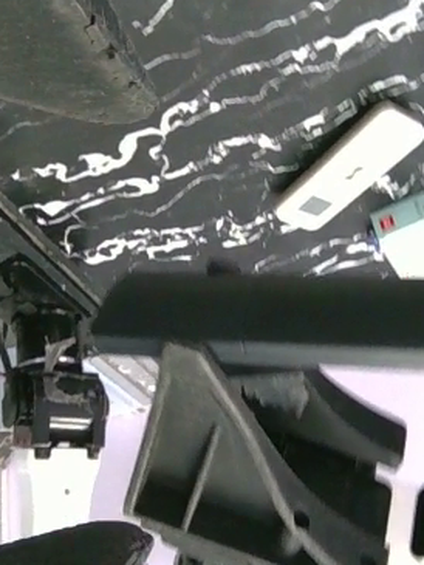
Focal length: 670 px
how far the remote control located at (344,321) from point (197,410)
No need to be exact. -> About 6 cm
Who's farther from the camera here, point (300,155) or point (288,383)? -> Point (300,155)
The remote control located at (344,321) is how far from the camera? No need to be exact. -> About 20 cm
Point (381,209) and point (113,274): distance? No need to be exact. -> About 26 cm
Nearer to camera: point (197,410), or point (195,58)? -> Point (197,410)
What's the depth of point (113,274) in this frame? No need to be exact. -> About 64 cm
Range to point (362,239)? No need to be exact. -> About 66 cm
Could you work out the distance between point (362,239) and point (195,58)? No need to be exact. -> About 29 cm
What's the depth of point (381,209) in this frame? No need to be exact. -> About 62 cm
